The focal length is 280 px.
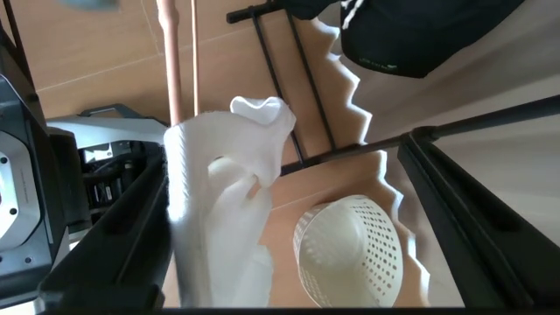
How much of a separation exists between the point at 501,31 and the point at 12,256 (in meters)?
0.910

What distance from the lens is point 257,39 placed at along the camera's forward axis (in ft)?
4.074

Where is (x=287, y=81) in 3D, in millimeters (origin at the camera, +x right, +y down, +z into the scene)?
(35, -344, 1253)

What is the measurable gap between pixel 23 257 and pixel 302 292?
1095 mm

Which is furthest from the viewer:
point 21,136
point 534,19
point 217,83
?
point 217,83

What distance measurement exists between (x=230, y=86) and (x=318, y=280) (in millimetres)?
927

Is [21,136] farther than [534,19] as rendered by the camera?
No

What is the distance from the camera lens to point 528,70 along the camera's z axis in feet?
1.816

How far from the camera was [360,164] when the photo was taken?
1280mm

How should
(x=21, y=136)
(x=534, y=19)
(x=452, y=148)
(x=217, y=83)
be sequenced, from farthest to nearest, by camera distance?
(x=217, y=83), (x=452, y=148), (x=534, y=19), (x=21, y=136)

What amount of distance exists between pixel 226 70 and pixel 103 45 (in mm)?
518

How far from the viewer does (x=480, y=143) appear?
28.97 inches

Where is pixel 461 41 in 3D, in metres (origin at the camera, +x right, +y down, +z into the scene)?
(0.407, -0.263, 0.619)

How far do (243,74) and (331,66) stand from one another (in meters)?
0.397

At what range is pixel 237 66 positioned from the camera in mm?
1227

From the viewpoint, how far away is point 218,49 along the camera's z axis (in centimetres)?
121.9

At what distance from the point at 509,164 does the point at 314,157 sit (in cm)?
70.8

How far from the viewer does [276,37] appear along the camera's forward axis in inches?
49.40

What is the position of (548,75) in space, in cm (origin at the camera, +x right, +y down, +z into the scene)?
(50.7, -15.7, 52.3)

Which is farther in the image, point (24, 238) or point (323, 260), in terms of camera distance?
point (323, 260)

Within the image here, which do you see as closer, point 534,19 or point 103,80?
point 534,19

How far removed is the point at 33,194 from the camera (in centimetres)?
33.8

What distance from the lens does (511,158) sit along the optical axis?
65.9 centimetres
